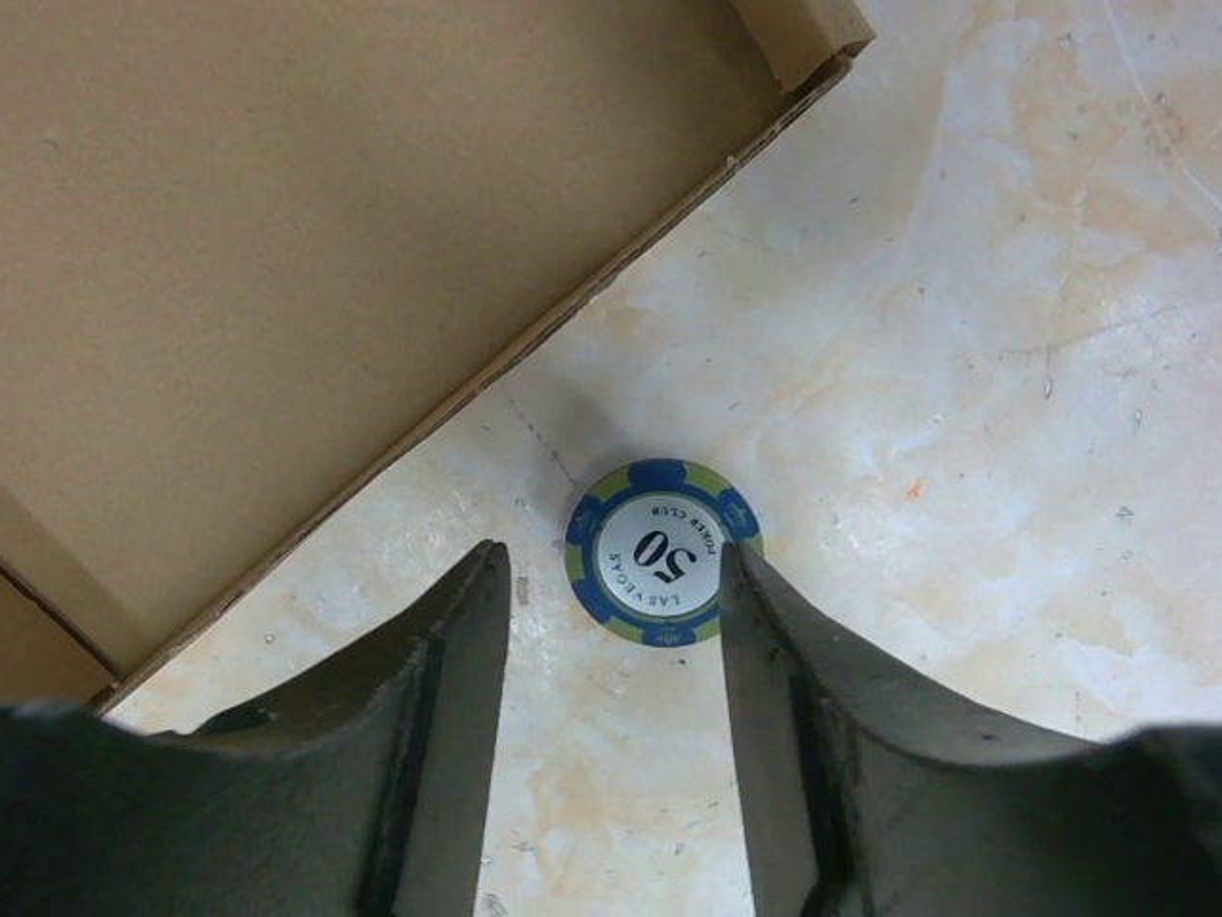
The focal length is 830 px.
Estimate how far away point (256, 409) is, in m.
0.166
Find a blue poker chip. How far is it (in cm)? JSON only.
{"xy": [657, 516], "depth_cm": 16.4}
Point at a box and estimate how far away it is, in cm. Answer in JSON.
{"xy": [197, 230], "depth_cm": 15.7}
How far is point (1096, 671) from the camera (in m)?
0.165
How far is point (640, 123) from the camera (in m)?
0.144
